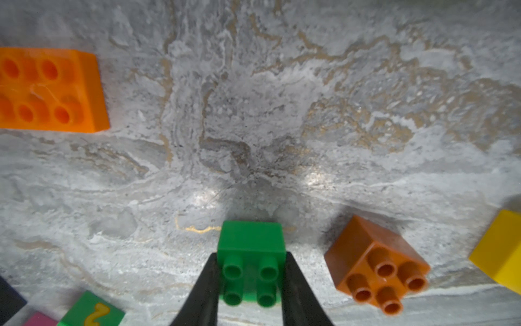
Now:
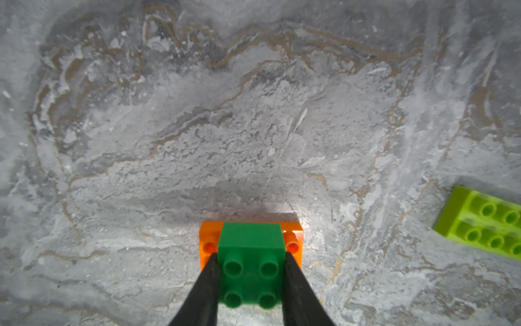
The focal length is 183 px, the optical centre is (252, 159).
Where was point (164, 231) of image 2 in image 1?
out of view
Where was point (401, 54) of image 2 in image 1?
out of view
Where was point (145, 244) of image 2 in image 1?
out of view
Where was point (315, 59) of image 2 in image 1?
out of view
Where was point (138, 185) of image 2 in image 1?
out of view
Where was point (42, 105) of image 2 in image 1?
out of view
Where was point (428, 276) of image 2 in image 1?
[319, 73]
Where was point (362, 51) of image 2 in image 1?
out of view
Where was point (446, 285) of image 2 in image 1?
[355, 87]
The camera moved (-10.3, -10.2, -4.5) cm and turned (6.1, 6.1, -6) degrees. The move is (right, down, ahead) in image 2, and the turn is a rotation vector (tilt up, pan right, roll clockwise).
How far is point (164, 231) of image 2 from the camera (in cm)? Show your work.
In image 1: out of view, so can't triangulate
Depth ≈ 11.8 cm
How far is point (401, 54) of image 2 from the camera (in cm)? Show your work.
In image 1: out of view, so can't triangulate
Depth ≈ 10.1 cm
